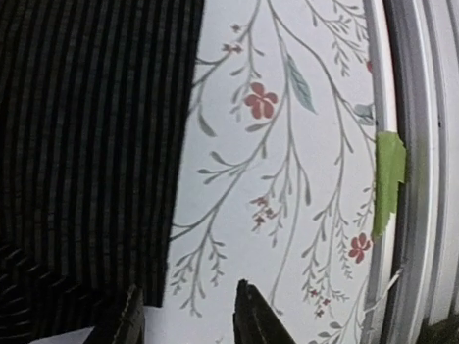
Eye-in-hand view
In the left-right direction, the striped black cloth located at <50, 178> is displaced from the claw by 51 mm to the left.
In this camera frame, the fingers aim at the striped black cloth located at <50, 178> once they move up.
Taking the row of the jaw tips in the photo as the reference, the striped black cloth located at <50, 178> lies above it.
